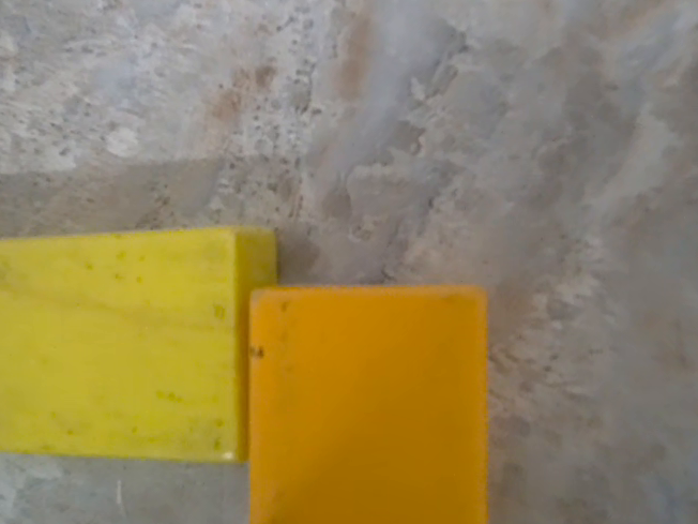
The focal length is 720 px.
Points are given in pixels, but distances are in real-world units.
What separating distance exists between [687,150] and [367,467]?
0.182 feet

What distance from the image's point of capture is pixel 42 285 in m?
0.108

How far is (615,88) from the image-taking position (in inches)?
3.75

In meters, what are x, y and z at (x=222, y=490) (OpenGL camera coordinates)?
(-0.020, -0.033, -0.116)

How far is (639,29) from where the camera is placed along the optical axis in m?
0.094

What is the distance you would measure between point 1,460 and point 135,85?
0.065 meters

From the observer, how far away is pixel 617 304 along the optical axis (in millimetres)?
96

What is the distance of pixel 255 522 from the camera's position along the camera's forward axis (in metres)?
0.087

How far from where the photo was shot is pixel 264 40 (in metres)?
0.111

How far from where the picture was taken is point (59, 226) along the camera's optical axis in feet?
0.408

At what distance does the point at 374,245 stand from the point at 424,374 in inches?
1.08

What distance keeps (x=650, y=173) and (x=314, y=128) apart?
0.158 feet

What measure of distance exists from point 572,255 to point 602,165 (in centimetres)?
1.2

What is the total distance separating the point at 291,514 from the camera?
3.37 inches

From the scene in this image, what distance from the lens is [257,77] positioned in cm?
11.2

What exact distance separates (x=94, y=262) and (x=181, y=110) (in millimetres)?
27

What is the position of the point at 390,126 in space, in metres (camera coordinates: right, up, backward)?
(0.006, 0.019, -0.105)

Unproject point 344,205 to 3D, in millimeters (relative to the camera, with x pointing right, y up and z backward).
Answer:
(-1, 8, -108)
